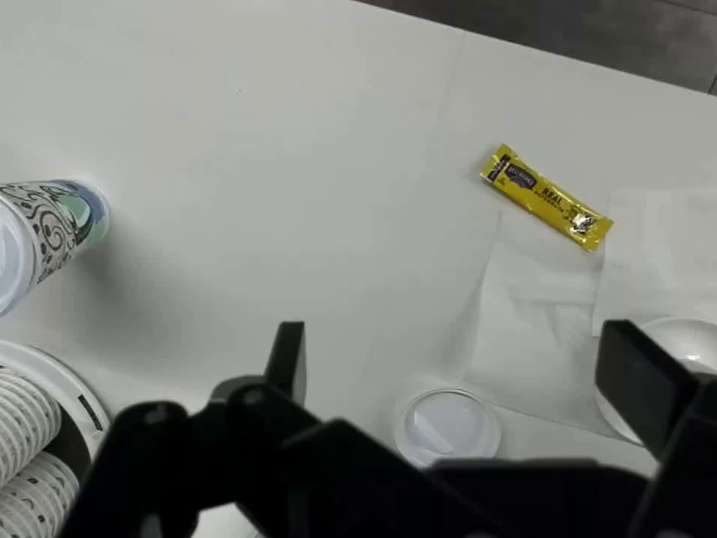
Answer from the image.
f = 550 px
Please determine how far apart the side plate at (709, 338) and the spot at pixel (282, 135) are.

Straight line: 0.370 m.

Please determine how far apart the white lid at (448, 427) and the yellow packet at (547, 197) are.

Straight line: 0.222 m.

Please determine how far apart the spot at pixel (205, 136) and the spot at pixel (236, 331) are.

Straight line: 0.174 m.

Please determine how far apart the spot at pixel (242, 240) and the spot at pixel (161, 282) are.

Straight line: 0.090 m.

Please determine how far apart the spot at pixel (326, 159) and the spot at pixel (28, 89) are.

Straight line: 0.256 m.

